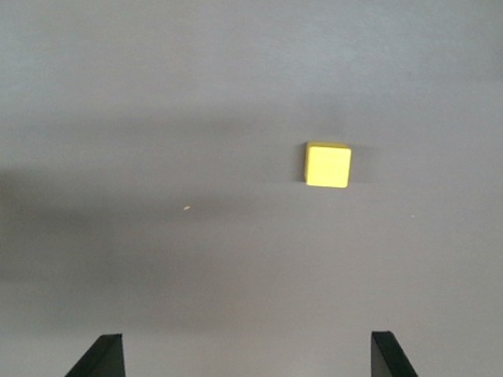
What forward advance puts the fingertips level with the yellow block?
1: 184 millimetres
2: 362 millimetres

2

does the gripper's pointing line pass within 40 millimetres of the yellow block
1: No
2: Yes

1

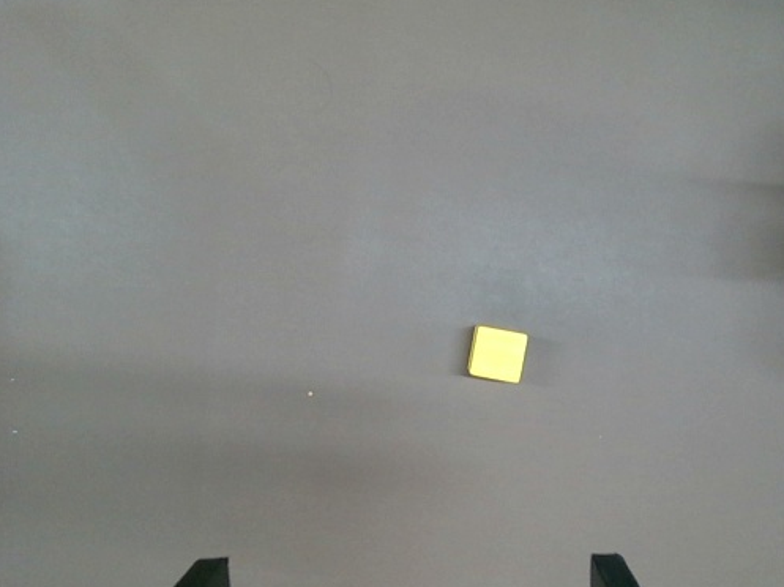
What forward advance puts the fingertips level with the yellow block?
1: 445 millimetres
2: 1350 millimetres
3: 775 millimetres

1

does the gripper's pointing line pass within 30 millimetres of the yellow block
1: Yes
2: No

2

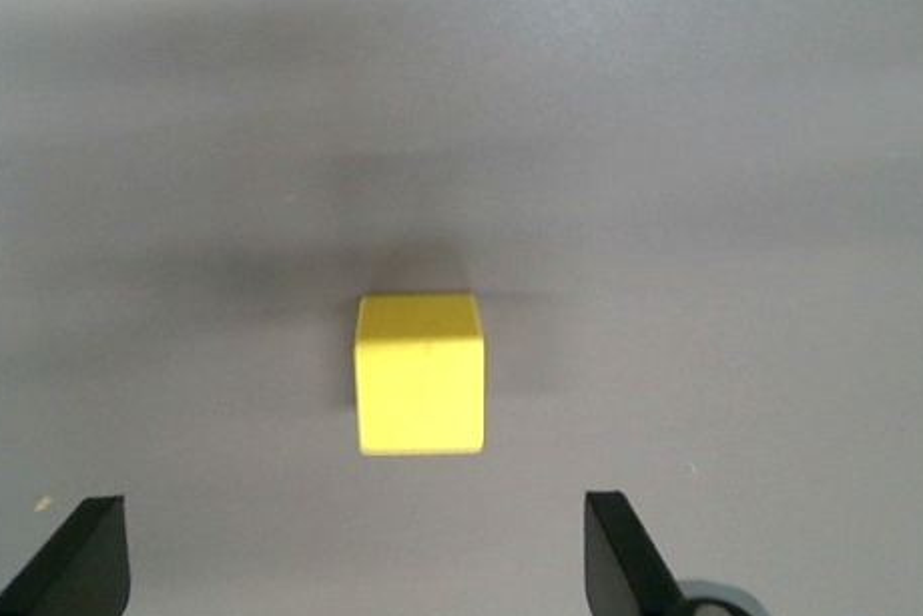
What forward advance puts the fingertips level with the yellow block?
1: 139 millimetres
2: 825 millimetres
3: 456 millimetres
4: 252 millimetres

1

